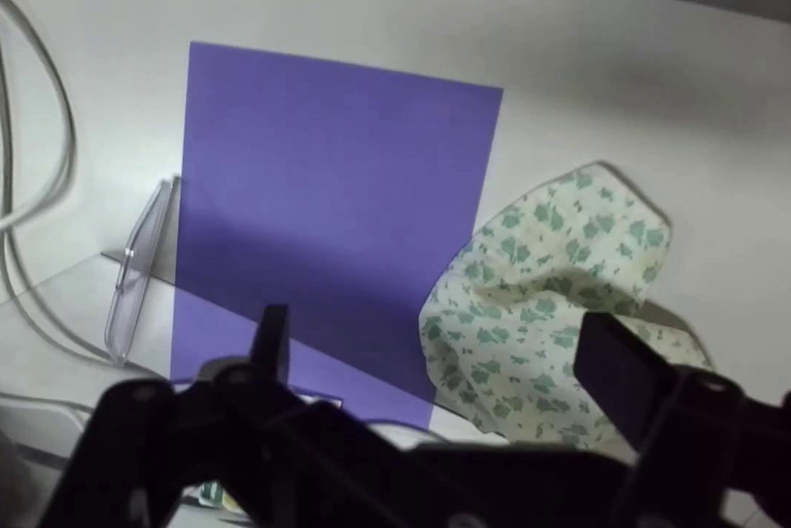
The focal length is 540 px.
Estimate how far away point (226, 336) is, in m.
0.508
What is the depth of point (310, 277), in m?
0.482
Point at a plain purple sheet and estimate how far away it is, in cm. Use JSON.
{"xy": [337, 149], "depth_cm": 44.8}
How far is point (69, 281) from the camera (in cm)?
45.7
